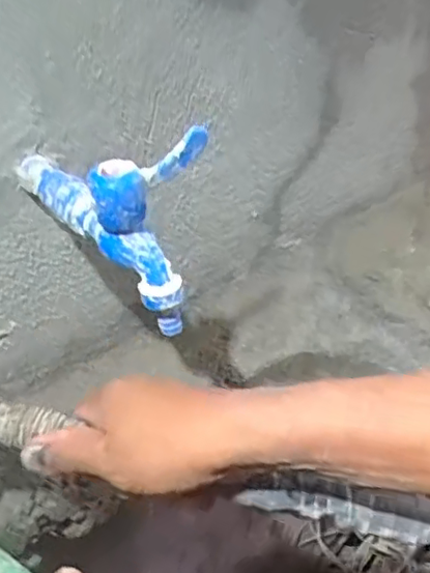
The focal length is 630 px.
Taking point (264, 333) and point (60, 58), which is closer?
point (60, 58)

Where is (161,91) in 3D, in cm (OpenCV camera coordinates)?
(-4.1, -15.1, 49.6)

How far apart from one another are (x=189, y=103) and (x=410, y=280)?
12.02 inches

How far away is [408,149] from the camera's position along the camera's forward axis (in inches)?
32.02

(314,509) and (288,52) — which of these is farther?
(288,52)

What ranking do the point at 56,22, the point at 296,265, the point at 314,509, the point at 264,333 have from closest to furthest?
the point at 314,509, the point at 56,22, the point at 264,333, the point at 296,265

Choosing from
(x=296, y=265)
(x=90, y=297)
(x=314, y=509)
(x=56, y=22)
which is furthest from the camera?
(x=296, y=265)

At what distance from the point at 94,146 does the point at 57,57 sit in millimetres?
73

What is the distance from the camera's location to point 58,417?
1.310ft

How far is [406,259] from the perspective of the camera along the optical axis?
69.0cm

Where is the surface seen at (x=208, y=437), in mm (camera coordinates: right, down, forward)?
(-3, 81, 340)

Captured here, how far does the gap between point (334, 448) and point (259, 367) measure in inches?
10.72

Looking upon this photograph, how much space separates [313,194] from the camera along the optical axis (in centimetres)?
68.2

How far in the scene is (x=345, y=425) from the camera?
1.051ft

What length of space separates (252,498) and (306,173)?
37.3cm

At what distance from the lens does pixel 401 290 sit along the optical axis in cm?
65.0

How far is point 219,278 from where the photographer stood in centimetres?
64.2

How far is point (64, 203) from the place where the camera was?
1.364 ft

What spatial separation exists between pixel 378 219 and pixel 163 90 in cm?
33.3

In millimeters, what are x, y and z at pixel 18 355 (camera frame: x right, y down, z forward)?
(-163, 58, 535)

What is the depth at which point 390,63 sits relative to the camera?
2.258 feet

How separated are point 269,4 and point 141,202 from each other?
24.2cm

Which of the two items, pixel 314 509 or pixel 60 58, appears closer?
pixel 314 509
